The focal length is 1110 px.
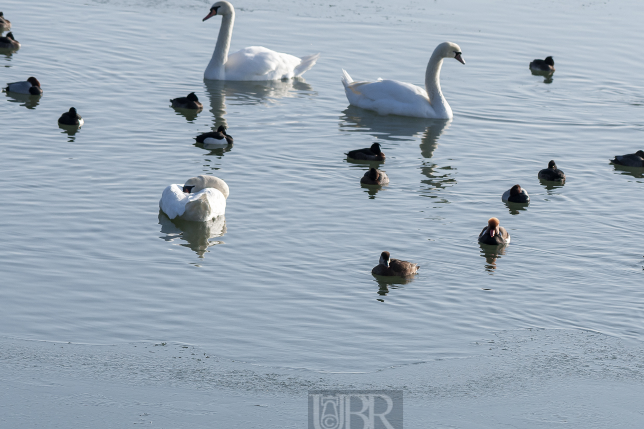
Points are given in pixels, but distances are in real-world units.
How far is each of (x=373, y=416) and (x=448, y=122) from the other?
11747 millimetres

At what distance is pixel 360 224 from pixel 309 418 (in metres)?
5.53

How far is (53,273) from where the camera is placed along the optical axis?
13234 millimetres

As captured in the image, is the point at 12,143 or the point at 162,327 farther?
the point at 12,143

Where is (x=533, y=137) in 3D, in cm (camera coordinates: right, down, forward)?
(385, -140, 2004)

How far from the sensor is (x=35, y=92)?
828 inches

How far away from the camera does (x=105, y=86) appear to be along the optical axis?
851 inches

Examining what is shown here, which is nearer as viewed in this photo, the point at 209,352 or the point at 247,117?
the point at 209,352

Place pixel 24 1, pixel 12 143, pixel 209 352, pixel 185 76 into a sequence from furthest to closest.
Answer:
pixel 24 1 > pixel 185 76 > pixel 12 143 > pixel 209 352

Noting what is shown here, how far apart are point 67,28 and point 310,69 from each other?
5574 millimetres

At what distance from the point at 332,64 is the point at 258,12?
460cm

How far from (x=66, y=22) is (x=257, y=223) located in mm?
12310

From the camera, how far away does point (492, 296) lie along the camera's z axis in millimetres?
13144

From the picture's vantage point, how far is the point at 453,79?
24.1m

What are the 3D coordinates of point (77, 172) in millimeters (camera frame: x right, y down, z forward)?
(-3744, -640, 17066)

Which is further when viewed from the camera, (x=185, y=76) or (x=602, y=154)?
(x=185, y=76)

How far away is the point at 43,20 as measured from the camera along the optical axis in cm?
2598

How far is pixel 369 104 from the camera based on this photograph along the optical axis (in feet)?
71.2

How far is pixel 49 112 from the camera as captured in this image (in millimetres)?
20222

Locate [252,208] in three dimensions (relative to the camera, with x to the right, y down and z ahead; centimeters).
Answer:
(-101, -9, 1600)

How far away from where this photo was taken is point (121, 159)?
58.4 ft

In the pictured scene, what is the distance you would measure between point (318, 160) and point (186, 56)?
7.43 meters

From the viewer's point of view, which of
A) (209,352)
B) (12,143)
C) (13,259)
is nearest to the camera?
(209,352)
